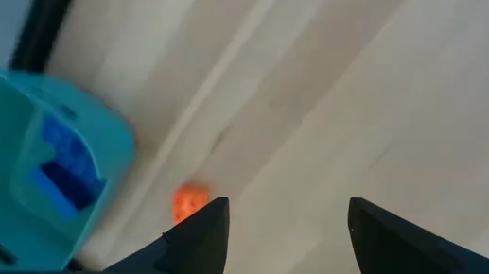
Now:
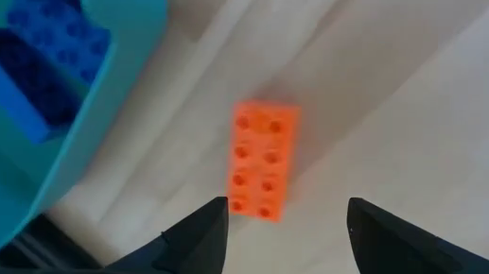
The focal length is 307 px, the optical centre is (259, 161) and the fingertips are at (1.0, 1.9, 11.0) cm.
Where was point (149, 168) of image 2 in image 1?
[133, 226]
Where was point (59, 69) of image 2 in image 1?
[81, 179]
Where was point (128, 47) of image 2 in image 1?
[117, 169]
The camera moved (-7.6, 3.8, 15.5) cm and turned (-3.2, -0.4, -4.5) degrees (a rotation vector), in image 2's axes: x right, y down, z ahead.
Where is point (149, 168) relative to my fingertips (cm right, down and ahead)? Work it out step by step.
Match in image 1: (133, 226)
Lens distortion: small
Corrected for the turn = (133, 226) rotated by (3.2, 0.4, 4.5) degrees = (133, 198)
Shift in y = 198 − 168 = 30 px
Pixels from centre = 198 − 161 = 37 px
Depth = (focal length × move down − pixels from centre × move ahead) ÷ shift = (307 × 3.8 − 37 × 15.5) ÷ 30 = (1166.6 − 573.5) ÷ 30 = 593.1 ÷ 30 = 19.8 cm
Right of the camera = (x − centre x) × depth ÷ focal length = (149 − 259) × 19.8 ÷ 307 = -7.1 cm
Down from the camera = (y − centre y) × depth ÷ focal length = (168 − 161) × 19.8 ÷ 307 = 0.5 cm
From the fingertips = (right, down, depth) − fingertips = (-7.1, 0.5, 19.8) − (1.0, 1.9, 11.0) = (-8.1, -1.4, 8.8) cm
Between the fingers? no
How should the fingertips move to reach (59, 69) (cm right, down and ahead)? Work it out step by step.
Match in image 1: (81, 179)
Lens distortion: small
Corrected for the turn = (81, 179) rotated by (3.2, 0.4, 4.5) degrees = (84, 148)
Shift in y = 148 − 69 = 79 px
Pixels from centre = 148 − 161 = -13 px
Depth = (focal length × move down − pixels from centre × move ahead) ÷ shift = (307 × 3.8 − (-13) × 15.5) ÷ 79 = (1166.6 − (-201.5)) ÷ 79 = 1368.1 ÷ 79 = 17.3 cm
Right of the camera ≈ -11.4 cm
Down from the camera ≈ -5.3 cm
From the fingertips = (right, down, depth) − fingertips = (-11.4, -5.3, 17.3) − (1.0, 1.9, 11.0) = (-12.4, -7.2, 6.3) cm
Between the fingers? no
